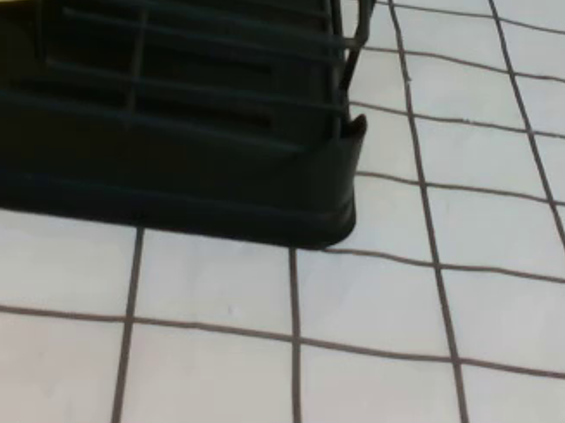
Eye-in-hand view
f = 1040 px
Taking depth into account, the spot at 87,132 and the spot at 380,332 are 9.6 cm apart.
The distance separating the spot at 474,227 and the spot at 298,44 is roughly 8.5 cm.
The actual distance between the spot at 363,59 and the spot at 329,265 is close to 10.2 cm.
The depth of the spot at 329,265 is 28.4 cm.
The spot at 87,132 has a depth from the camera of 28.4 cm.
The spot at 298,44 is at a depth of 33.9 cm.
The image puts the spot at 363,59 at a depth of 35.9 cm.
